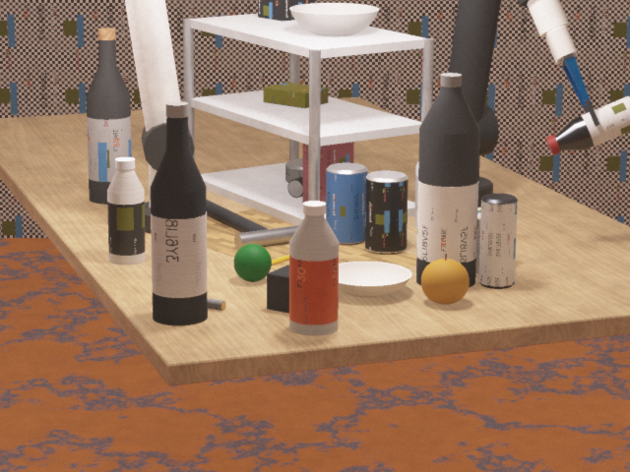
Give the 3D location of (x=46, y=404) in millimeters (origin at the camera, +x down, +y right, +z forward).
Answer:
(406, -646, 4238)

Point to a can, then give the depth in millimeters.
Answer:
(498,240), 2556 millimeters

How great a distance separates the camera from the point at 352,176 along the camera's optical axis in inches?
109.35

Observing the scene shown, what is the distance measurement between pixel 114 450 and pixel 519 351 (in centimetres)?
121.9

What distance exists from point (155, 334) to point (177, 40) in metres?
3.307

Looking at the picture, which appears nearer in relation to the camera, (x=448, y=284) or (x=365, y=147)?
(x=448, y=284)

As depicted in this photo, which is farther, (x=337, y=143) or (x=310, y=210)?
(x=337, y=143)

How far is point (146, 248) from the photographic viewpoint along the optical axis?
9.142 ft

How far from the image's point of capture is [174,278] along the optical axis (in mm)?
2383

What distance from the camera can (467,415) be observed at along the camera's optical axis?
4184 mm

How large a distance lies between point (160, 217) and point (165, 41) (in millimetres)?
529

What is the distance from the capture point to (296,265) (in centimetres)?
234.6

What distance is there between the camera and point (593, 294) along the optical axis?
8.385ft

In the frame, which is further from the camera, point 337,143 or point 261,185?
point 261,185

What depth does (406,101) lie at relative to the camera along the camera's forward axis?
18.507ft

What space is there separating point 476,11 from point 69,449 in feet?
5.124

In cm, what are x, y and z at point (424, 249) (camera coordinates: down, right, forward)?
(1.9, 16.0, 257.3)

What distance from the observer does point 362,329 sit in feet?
7.836
